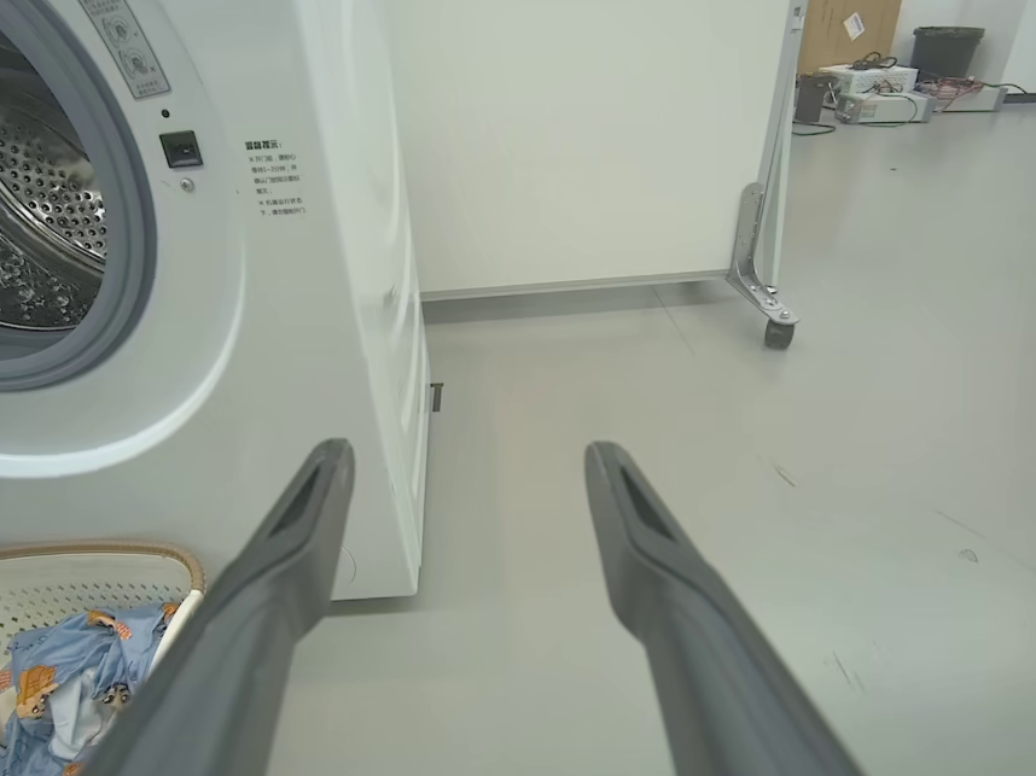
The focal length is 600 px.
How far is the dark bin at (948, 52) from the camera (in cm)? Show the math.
Real size ≈ 22.5 cm
Edge pixels: (913, 52), (975, 52)
Size in the image = 975 - 913 = 62 px
Depth = focal length * real size / size in the image = 600 * 22.5 / 62 = 217.7 cm
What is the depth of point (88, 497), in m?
0.488
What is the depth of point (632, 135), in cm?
89.2
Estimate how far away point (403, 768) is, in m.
0.468
